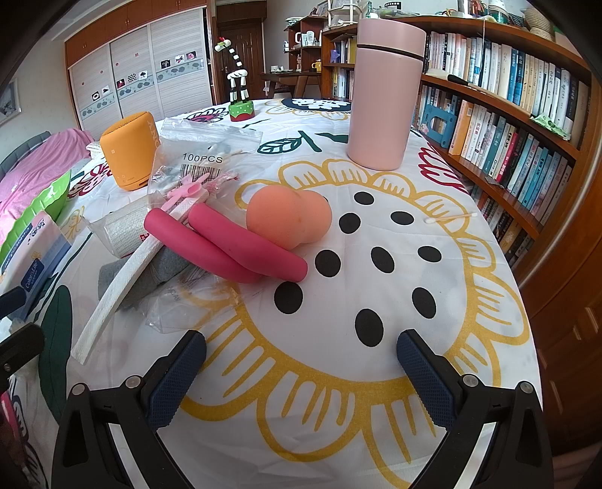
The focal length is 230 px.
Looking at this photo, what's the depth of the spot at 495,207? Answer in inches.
21.1 in.
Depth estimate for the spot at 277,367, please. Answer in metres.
0.103 m.
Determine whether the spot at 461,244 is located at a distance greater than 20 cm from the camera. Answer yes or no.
No.
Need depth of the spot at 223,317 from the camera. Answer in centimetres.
11.9 cm.
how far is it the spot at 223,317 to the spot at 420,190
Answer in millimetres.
201 mm.
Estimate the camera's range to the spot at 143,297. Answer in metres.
0.125 m.
